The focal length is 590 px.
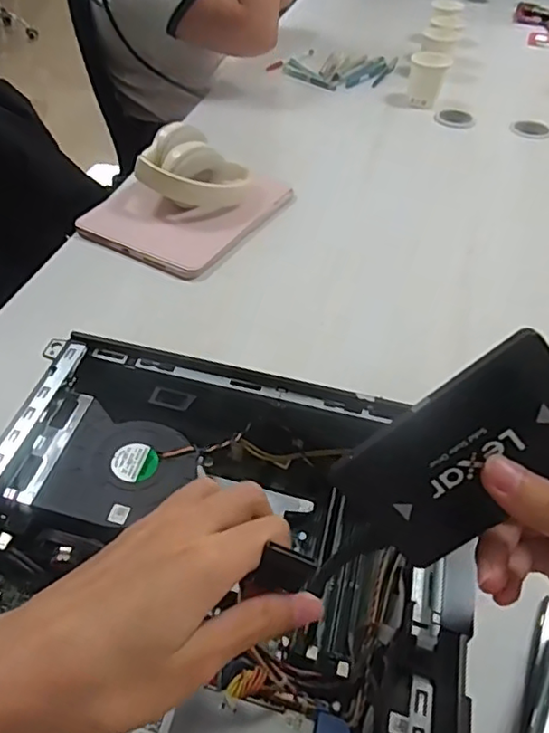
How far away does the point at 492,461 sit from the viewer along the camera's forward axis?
25.0cm

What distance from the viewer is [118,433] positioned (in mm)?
418

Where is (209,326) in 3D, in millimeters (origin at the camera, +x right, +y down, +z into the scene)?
(-73, -43, 646)

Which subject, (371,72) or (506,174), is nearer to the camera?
(506,174)

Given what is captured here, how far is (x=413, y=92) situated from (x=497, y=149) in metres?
0.203

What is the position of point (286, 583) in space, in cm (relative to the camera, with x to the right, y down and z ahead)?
(0.5, 9.6, 25.5)

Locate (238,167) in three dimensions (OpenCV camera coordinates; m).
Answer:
(-0.052, -0.264, 0.808)

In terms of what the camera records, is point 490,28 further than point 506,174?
Yes

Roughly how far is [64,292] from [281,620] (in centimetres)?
51.2

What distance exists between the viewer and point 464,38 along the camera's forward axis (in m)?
1.452

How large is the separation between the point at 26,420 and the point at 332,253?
0.467 meters

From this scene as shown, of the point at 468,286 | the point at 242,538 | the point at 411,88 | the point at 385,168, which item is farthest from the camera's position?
the point at 411,88

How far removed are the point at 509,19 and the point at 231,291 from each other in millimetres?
1285

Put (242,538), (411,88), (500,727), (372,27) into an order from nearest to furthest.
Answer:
(242,538), (500,727), (411,88), (372,27)

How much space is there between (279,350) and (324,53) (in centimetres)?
93.5

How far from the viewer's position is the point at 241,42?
106.4 cm

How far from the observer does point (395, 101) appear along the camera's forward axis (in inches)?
43.98

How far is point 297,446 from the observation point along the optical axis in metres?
0.468

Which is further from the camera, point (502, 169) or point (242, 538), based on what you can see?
point (502, 169)

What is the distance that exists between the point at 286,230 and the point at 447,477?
1.897ft

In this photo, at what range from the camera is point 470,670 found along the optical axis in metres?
0.409

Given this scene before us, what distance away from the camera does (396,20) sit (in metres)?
1.512

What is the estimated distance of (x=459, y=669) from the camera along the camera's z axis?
12.02 inches
